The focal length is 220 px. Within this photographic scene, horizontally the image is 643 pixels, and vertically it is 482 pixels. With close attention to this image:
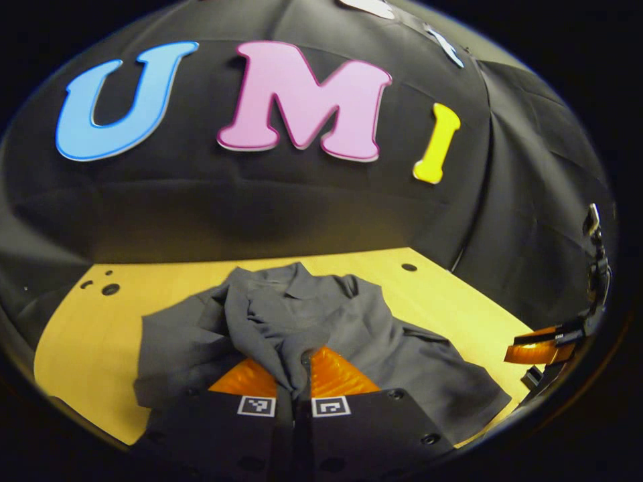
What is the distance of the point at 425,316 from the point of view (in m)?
0.41

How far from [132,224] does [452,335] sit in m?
0.74

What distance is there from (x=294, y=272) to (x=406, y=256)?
1.331 feet

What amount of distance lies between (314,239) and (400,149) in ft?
1.18

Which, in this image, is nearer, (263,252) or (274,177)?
(274,177)

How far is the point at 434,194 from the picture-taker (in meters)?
0.61

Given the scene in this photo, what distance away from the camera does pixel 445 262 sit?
2.230ft

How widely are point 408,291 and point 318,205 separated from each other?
332 millimetres

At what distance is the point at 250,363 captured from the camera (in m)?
0.10

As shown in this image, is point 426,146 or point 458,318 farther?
point 426,146

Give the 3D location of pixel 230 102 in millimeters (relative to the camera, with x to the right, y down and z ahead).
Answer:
(-156, -297, 292)

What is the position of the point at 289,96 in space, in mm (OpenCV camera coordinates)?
(-51, -317, 322)

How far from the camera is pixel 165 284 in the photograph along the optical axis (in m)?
0.38

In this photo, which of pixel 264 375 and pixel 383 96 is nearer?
pixel 264 375

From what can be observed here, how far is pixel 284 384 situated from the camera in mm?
83

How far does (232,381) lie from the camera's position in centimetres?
8.1

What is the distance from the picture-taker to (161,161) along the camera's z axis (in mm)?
299
